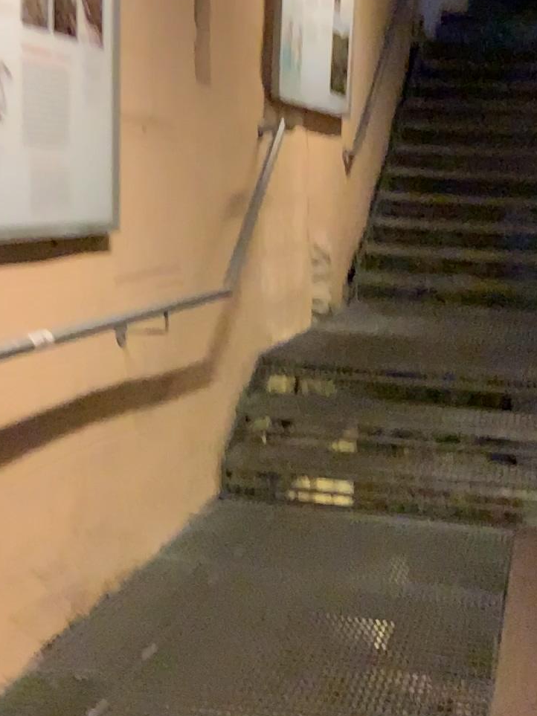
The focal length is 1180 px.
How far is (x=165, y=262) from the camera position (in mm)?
4130

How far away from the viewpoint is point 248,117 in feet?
16.2

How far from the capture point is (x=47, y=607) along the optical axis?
3279 mm

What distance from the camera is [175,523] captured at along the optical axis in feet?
14.0

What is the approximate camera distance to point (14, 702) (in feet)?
9.44

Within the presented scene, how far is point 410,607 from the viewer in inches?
143

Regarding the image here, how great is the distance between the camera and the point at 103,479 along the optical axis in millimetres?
3670

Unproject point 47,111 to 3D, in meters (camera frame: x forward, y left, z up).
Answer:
(3.16, 0.57, 0.64)

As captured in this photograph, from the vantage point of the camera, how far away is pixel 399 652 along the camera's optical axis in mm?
3280

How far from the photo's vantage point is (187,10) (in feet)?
14.3

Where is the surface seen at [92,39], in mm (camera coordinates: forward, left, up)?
(3445, 497, 904)
